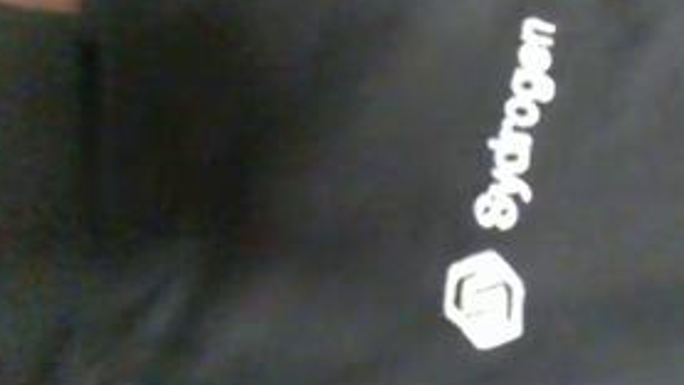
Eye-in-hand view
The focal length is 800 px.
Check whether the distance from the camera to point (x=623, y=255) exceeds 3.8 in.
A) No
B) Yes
B)
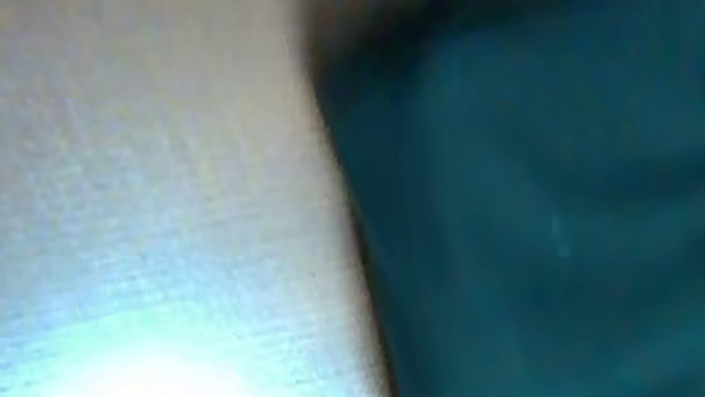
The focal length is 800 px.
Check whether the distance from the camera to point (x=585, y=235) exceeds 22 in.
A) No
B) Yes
A)
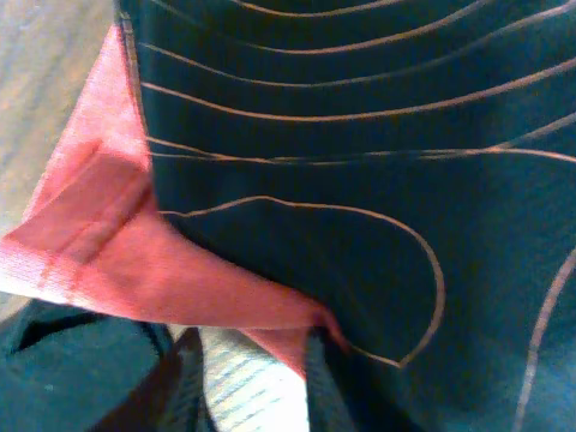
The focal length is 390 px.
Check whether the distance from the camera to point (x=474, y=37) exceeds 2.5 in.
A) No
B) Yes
B)
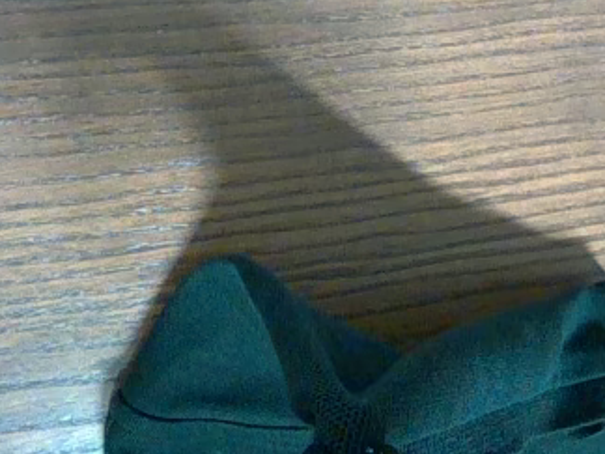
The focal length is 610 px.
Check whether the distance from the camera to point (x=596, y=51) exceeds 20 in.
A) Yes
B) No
B)
